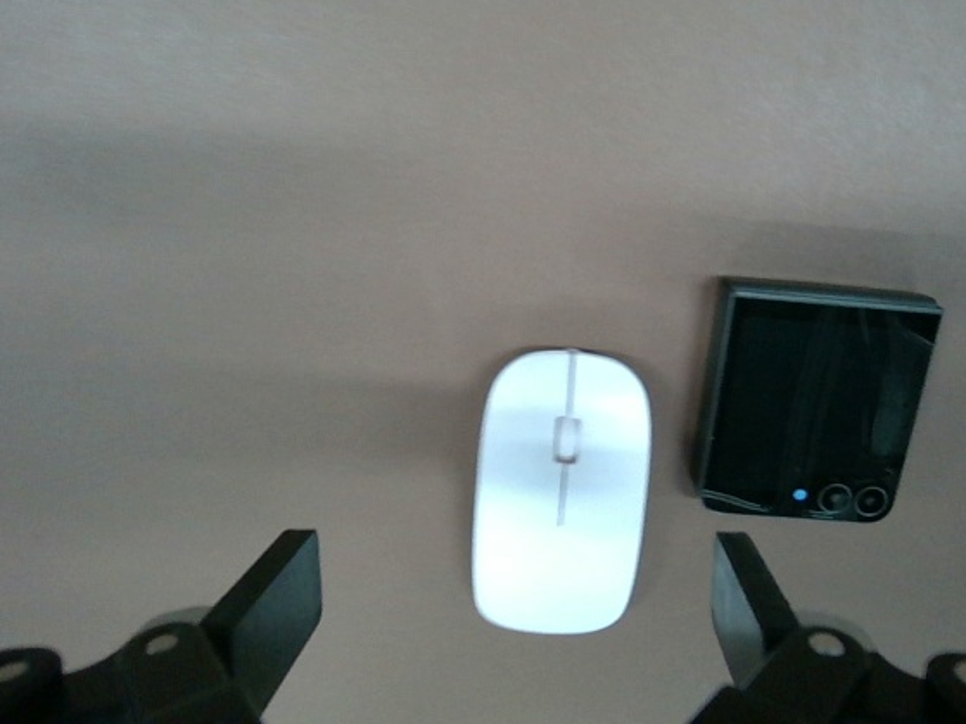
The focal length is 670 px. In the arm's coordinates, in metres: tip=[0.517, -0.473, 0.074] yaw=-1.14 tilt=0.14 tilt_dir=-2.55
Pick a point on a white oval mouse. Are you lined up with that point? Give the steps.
White oval mouse: pixel (562, 465)
Spot straight below the gripper: (523, 466)
Error right in the picture ≈ 0.013 m
Error up in the picture ≈ 0.000 m
Picture right, in the arm's axes = (cos(yaw), sin(yaw)) = (cos(-1.14), sin(-1.14)) = (0.418, -0.909)
Picture up, in the arm's axes = (-sin(yaw), cos(yaw)) = (0.909, 0.418)
Move = error right × picture right + error up × picture up = 0.013 × (0.418, -0.909) + 0.000 × (0.909, 0.418) = (0.005, -0.012) m
Target = tip + move = (0.517, -0.473) + (0.005, -0.012) = (0.522, -0.485) m
Length of the move = √(0.005² + (-0.012)²) = 0.013 m
Lined up (within 0.02 m)? 0.013 < 0.02, so yes
